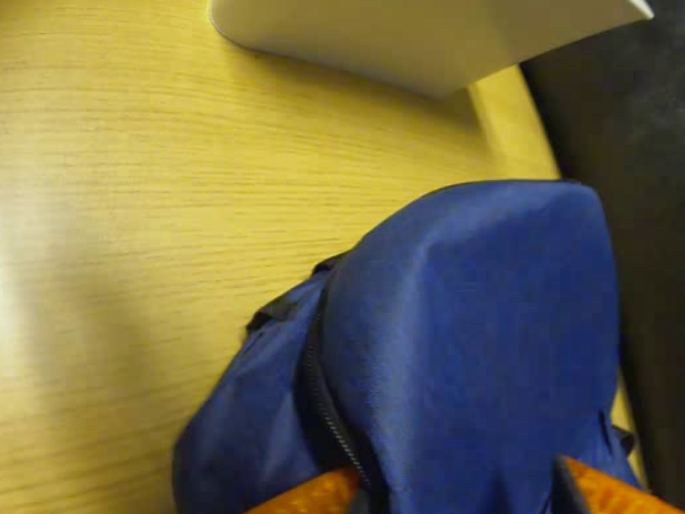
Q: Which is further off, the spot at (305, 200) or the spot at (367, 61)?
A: the spot at (367, 61)
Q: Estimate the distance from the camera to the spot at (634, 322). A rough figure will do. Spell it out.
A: thirty-eight centimetres
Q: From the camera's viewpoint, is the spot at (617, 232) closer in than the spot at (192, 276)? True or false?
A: false
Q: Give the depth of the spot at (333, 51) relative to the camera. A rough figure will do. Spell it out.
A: twenty-six centimetres
